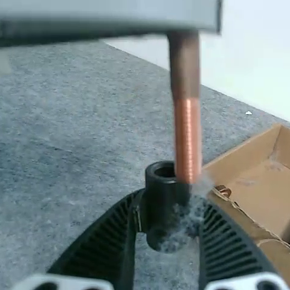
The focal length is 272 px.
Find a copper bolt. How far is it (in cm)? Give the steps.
Location: (186, 108)
Edges: (183, 32), (187, 183)
Size in the image = √((187 − 183)² + (183 − 32)²) = 151 px
True size ≈ 5.5 cm
Depth = focal length × true size / size in the image = 272 × 5.5 / 151 = 9.9 cm
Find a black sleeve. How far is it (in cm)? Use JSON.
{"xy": [162, 206], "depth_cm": 10.7}
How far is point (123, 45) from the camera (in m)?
0.596
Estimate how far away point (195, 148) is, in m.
0.104
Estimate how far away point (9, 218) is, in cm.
23.3
